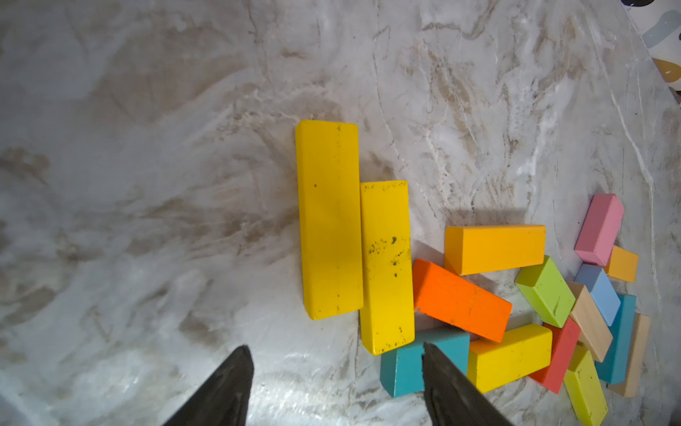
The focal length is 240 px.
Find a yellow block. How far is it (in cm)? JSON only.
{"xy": [327, 142], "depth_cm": 11.8}
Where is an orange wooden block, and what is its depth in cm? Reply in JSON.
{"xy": [450, 299], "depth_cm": 15.7}
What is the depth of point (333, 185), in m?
0.12
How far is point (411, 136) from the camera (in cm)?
15.5
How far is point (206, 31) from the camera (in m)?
0.11
